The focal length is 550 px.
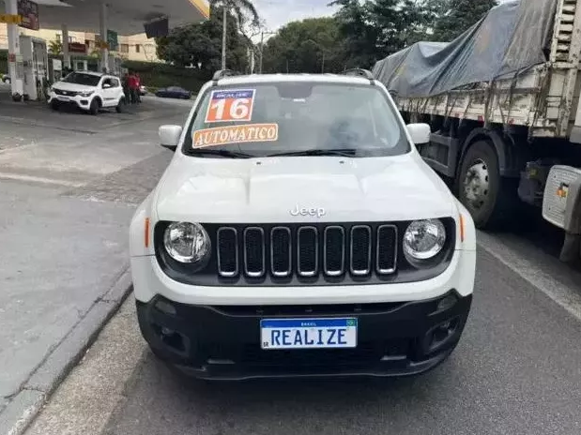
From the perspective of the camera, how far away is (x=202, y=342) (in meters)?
2.72

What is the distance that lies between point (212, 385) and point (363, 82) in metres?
2.65

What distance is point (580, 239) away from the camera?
14.4 feet

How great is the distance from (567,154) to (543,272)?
1226 mm

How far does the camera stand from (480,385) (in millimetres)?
3259

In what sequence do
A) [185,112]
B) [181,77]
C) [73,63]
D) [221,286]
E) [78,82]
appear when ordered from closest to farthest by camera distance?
[221,286]
[78,82]
[185,112]
[73,63]
[181,77]

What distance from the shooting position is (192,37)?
54091 millimetres

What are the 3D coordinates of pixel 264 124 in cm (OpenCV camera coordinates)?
(-18, -66, 383)

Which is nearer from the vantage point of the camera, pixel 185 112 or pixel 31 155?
pixel 31 155

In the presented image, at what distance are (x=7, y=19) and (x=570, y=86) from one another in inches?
803

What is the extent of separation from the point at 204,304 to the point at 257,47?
230ft

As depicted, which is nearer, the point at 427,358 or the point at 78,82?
the point at 427,358

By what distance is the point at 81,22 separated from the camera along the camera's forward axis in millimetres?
33014

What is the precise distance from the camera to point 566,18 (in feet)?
16.4

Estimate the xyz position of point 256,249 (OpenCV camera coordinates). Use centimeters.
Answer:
(-17, 16, 270)

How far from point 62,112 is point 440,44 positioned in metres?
14.6

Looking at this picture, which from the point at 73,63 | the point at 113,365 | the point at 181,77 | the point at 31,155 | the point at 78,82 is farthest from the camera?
the point at 181,77

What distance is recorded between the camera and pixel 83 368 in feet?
11.4

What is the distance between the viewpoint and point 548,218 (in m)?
5.17

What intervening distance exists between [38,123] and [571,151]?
1475cm

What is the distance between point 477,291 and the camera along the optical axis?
15.6 ft

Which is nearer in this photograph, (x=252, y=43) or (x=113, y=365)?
(x=113, y=365)

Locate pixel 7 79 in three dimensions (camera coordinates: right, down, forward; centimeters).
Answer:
(-2098, -1025, 4047)
